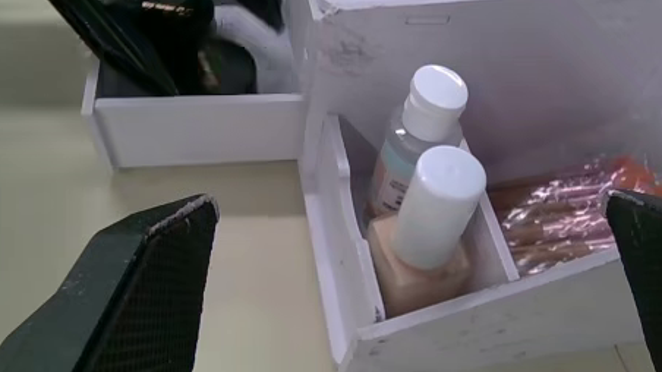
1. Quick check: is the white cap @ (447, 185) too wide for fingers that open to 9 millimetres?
Yes.
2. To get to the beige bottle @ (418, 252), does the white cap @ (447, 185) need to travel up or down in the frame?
Down.
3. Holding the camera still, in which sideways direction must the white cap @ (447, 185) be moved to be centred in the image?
Left.
